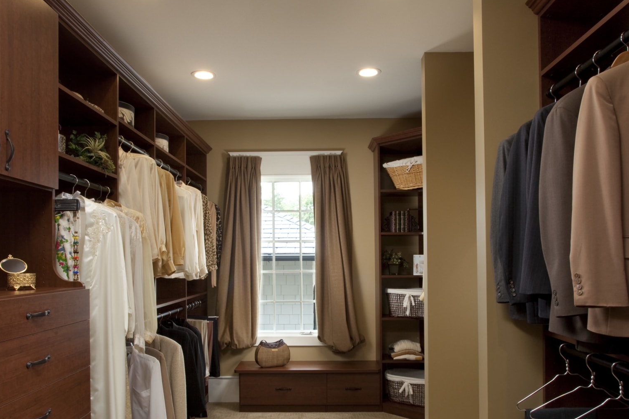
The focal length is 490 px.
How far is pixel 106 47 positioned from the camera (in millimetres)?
2686

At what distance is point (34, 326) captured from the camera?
60.3 inches

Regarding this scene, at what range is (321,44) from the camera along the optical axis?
324 centimetres

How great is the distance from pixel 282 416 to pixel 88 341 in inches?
102

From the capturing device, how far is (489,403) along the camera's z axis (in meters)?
1.93

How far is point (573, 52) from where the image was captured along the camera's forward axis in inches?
76.8

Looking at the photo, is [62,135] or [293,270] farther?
[293,270]

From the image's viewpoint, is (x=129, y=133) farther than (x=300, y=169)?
No

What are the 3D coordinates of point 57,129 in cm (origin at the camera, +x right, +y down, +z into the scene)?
(-104, -32, 204)

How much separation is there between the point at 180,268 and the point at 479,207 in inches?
87.3

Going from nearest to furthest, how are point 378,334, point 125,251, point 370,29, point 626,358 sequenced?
point 626,358
point 125,251
point 370,29
point 378,334

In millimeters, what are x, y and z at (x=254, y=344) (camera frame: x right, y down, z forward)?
(-582, 1320, 4653)

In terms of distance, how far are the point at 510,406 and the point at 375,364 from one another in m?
2.53

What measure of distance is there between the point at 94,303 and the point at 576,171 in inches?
76.3

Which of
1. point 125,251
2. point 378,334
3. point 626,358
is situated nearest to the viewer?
point 626,358

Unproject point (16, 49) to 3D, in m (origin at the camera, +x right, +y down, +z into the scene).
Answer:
(-1.04, -0.55, 1.80)

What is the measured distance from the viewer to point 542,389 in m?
1.91

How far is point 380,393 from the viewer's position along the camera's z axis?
4.16 meters

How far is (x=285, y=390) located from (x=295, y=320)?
851mm

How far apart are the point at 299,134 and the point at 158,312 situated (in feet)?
7.55

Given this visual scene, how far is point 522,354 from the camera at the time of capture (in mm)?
1959

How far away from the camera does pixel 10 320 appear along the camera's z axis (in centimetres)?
141

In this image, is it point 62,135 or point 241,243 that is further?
point 241,243
